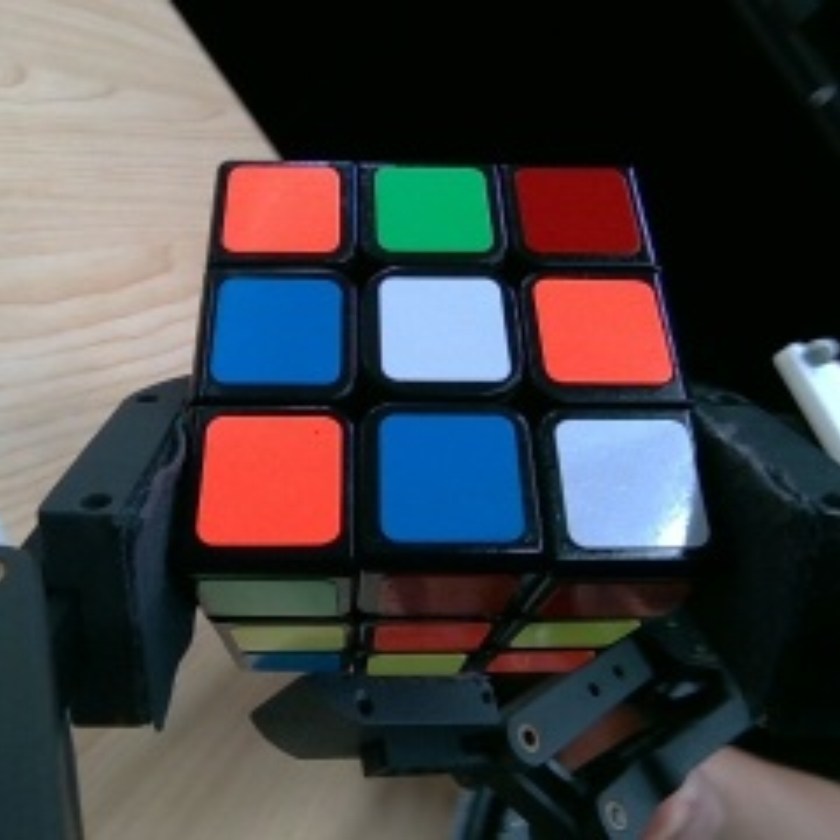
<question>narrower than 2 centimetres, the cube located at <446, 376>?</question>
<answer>nope</answer>
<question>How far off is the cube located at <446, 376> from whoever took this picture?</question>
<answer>9.0 centimetres</answer>
